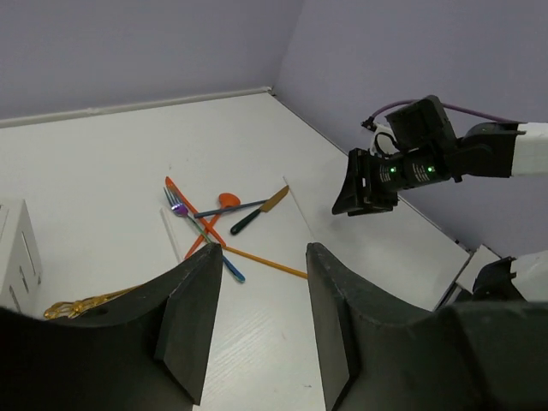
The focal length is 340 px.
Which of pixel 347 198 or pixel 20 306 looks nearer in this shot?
pixel 20 306

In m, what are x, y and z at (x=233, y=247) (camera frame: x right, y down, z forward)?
(-0.071, 0.061, 0.547)

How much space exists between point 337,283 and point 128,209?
0.507m

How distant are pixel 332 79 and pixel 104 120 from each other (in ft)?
1.916

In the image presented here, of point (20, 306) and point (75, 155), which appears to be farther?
point (75, 155)

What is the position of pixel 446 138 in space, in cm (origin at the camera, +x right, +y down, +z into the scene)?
(22.3, -9.5, 43.7)

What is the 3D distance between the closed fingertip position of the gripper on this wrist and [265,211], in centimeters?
48.2

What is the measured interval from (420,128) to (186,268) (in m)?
0.428

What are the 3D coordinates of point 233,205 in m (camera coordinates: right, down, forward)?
(-0.078, -0.008, 0.605)

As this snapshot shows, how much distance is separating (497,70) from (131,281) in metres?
0.769

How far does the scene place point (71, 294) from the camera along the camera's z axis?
41.0 centimetres

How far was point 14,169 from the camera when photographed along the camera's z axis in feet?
1.688

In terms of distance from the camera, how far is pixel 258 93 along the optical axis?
1.001 meters

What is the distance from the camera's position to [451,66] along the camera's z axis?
71.3 cm

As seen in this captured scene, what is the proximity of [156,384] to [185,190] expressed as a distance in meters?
0.553

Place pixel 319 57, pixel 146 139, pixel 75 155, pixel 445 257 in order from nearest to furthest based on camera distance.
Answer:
pixel 75 155 < pixel 146 139 < pixel 445 257 < pixel 319 57

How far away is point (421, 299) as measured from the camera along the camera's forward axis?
0.608 meters

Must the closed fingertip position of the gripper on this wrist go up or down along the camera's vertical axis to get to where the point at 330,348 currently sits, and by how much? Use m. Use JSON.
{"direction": "down", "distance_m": 0.019}

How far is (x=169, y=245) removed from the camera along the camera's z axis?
0.509 m

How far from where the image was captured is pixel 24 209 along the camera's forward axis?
1.103 ft

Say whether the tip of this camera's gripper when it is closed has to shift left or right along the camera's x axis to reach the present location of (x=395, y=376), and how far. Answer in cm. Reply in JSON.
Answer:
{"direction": "right", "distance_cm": 2.3}

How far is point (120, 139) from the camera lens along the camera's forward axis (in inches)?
25.31

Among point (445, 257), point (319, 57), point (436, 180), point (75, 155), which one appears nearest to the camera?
point (436, 180)

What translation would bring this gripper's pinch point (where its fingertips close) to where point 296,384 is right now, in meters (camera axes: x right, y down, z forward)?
(0.032, 0.206, 0.278)

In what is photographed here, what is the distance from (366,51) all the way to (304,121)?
254 mm

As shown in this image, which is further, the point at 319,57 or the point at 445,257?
the point at 319,57

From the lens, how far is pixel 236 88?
95.7 centimetres
